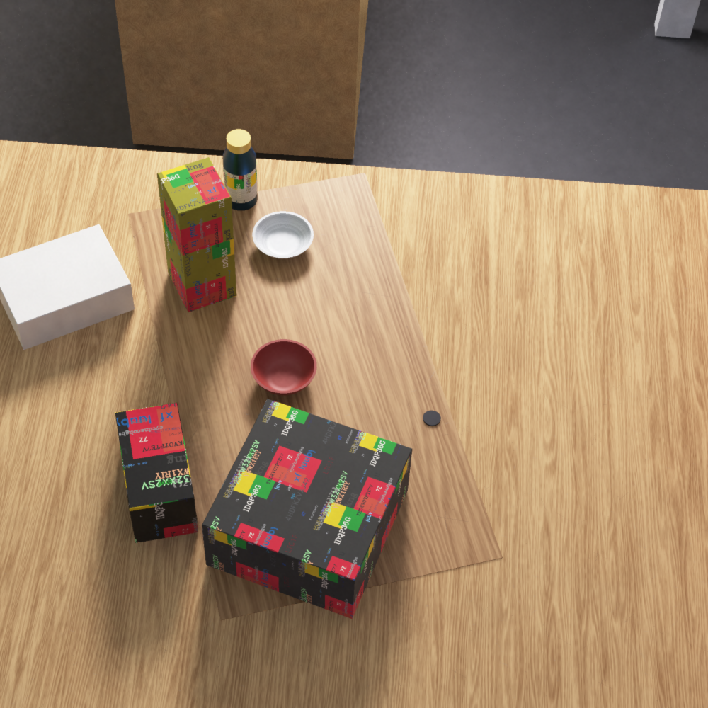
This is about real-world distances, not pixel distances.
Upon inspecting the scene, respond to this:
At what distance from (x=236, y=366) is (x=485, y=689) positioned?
492 mm

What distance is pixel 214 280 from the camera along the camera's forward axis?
5.889 feet

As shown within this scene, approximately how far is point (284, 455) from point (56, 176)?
1.905ft

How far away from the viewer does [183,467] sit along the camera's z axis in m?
1.604

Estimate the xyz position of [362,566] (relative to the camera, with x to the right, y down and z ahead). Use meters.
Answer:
(0.008, 0.219, 1.534)

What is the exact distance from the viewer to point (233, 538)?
1544mm

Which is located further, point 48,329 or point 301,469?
point 48,329

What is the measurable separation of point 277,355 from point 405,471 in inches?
9.90

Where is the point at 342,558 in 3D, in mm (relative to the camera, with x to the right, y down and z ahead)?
(-12, 210, 1530)

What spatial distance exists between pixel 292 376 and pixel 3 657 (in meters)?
0.464

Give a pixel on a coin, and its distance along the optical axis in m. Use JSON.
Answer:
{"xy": [431, 418], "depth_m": 1.740}

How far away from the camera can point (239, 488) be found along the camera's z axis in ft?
5.167

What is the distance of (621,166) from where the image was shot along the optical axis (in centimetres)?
308.8

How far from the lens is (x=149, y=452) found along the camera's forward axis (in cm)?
161.3

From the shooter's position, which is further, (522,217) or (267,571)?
(522,217)

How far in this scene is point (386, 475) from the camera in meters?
1.590

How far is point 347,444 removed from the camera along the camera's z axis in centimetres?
161.1
